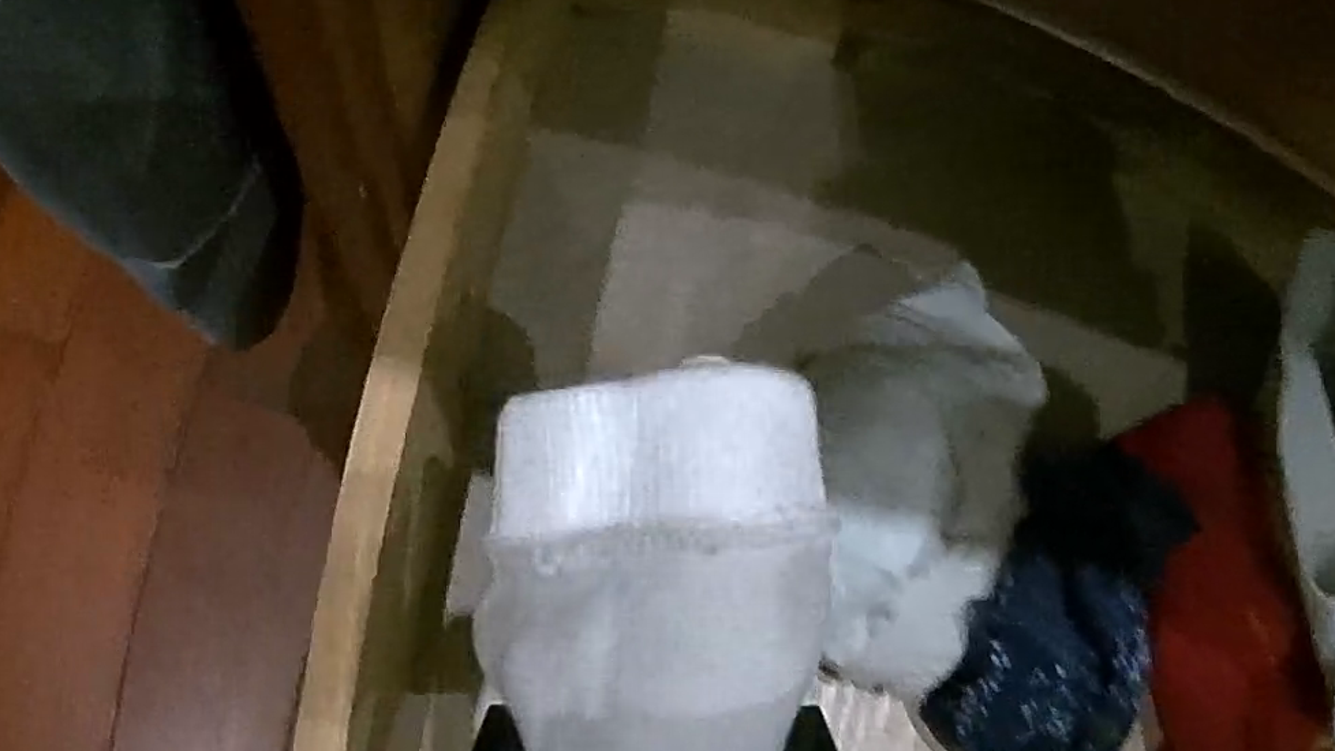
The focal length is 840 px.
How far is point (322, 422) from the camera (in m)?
0.464
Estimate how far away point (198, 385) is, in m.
0.455
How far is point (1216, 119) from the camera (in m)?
0.104
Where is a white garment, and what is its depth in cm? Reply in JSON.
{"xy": [661, 523], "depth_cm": 10.9}
